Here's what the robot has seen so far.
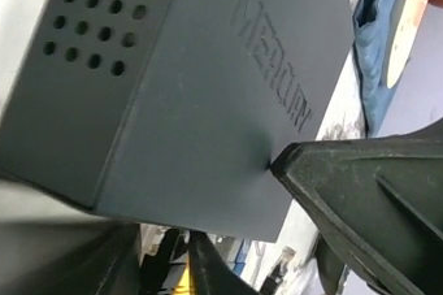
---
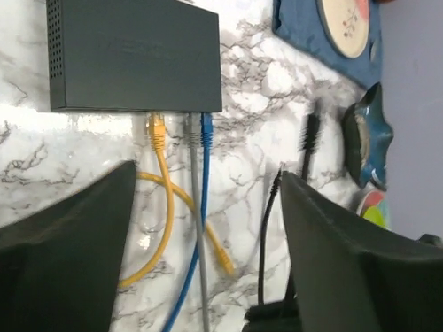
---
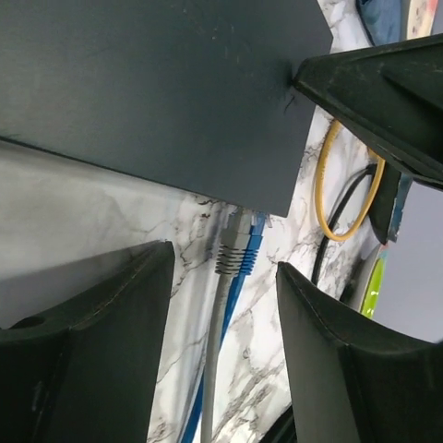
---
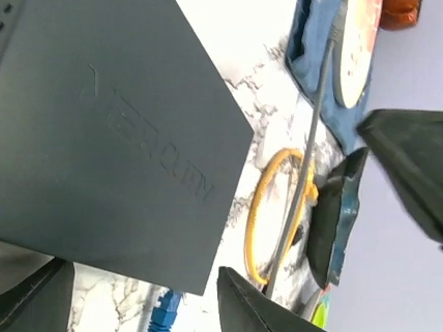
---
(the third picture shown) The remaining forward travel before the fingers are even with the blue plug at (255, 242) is 33 mm.
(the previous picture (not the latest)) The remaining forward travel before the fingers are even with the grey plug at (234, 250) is 20 mm.
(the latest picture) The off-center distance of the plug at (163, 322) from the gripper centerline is 5 mm to the right.
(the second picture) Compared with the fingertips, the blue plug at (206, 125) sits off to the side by 11 mm to the left.
